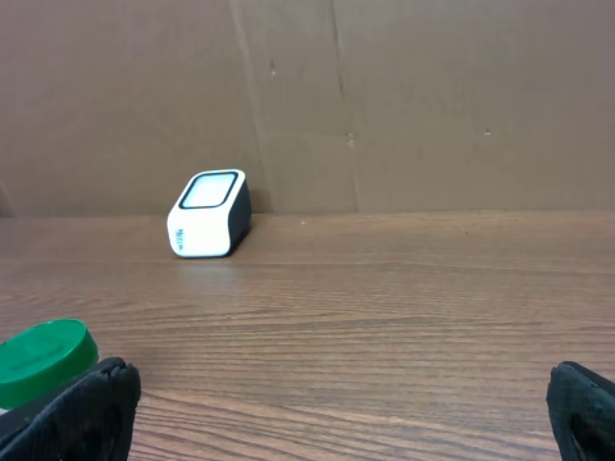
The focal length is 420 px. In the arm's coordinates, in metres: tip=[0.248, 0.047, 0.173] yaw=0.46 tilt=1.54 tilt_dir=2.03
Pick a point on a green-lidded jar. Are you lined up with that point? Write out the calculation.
Green-lidded jar: at (49, 354)
Going straight down, the gripper lands: below the image
Offset right in the image ≈ -0.220 m
Offset up in the image ≈ 0.146 m
Image right, in the arm's axes = (cos(yaw), sin(yaw)) = (cos(0.46), sin(0.46)) = (0.896, 0.444)
Image up, in the arm's axes = (-sin(yaw), cos(yaw)) = (-0.444, 0.896)
Move = offset right × image right + offset up × image up = -0.220 × (0.896, 0.444) + 0.146 × (-0.444, 0.896) = (-0.262, 0.033) m
Target = tip + move = (0.248, 0.047) + (-0.262, 0.033) = (-0.014, 0.080) m
Length of the move = √((-0.262)² + 0.033²) = 0.264 m
Lined up (within 0.02 m)? 0.264 ≥ 0.02, so no
